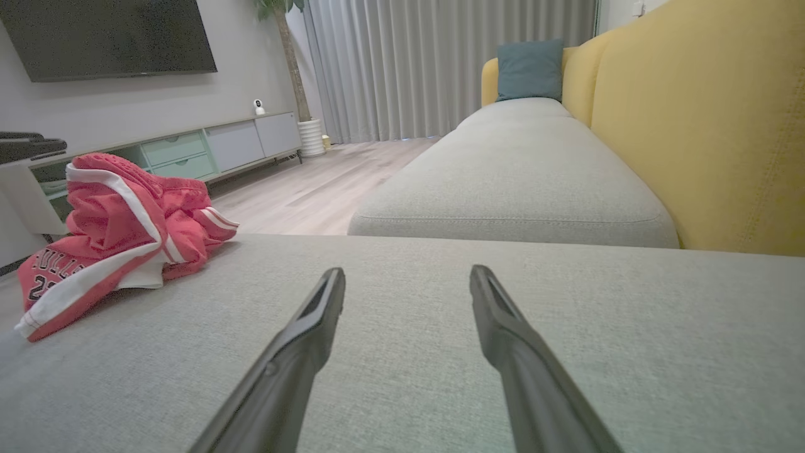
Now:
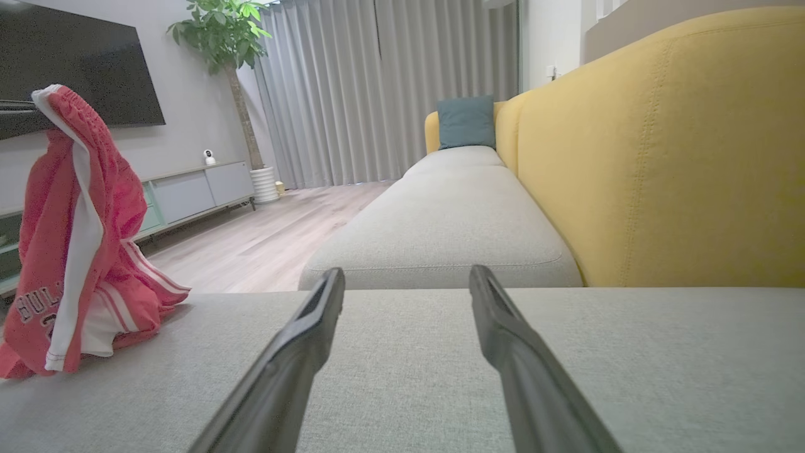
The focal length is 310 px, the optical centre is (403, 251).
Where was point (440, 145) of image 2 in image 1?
[498, 96]
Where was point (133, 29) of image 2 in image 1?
out of view
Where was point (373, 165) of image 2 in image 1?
[422, 120]
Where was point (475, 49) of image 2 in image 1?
out of view
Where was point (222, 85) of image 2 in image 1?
[271, 31]
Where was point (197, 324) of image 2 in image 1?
[246, 261]
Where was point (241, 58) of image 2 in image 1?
[290, 1]
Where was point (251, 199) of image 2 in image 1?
[298, 152]
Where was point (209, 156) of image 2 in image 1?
[258, 106]
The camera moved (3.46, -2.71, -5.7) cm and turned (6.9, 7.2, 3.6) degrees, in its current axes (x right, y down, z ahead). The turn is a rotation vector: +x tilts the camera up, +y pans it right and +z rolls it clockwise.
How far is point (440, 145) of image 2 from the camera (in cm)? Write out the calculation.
In image 1: (498, 96)
Lens distortion: small
Corrected for the turn = (498, 96) rotated by (-6.9, -7.2, -3.6) degrees = (445, 140)
Parallax in x = 445 - 440 = 5 px, too small to triangulate
Depth: about 261.2 cm
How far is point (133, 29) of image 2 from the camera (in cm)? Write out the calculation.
In image 1: out of view, so can't triangulate
Depth: about 219.9 cm
